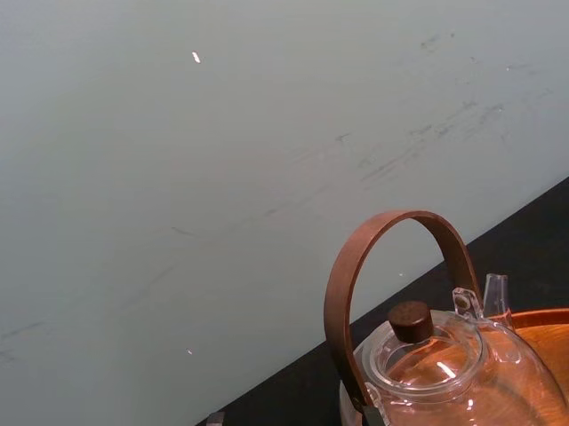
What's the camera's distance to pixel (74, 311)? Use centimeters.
37.8 centimeters
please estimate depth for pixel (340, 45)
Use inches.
15.6 inches
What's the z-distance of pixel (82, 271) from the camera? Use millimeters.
372 millimeters
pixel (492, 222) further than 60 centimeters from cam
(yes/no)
no
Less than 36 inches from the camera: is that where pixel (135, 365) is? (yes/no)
yes
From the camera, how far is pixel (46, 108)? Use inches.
13.2 inches
